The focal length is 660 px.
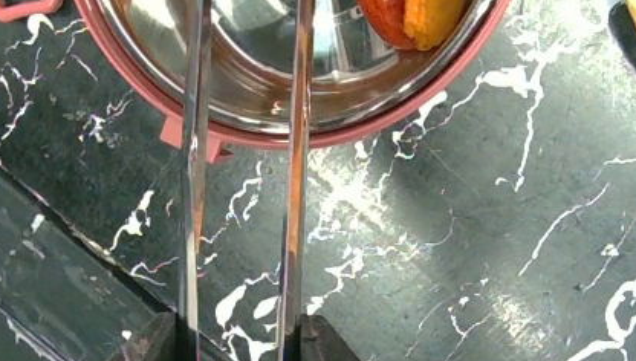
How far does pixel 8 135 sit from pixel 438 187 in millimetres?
217

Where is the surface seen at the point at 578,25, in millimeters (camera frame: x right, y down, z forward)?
(104, -61, 281)

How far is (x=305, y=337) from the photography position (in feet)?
0.405

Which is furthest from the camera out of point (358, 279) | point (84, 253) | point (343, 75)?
point (84, 253)

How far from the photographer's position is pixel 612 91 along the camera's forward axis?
0.931 feet

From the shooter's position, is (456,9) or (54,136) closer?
(456,9)

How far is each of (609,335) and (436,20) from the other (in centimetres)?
16.5

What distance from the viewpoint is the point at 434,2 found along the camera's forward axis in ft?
0.800

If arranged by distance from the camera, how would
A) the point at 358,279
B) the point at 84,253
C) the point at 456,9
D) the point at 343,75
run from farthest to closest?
the point at 84,253 > the point at 358,279 > the point at 343,75 > the point at 456,9

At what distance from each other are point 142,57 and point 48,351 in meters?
0.212

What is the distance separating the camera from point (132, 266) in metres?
0.338

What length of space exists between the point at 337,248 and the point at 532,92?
11.0 centimetres

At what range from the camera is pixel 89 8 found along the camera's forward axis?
0.708ft

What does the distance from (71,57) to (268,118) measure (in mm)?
148

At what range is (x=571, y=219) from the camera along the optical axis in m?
0.296

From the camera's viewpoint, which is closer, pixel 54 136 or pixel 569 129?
pixel 569 129

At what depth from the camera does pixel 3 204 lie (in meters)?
0.346

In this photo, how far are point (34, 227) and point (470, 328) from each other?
0.231m

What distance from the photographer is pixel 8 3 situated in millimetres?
321

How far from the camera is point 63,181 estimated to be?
33.4 cm

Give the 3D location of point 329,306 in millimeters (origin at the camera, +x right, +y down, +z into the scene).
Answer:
(5, 62, 323)

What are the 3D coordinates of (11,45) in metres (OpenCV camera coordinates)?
(-0.152, -0.067, 0.325)
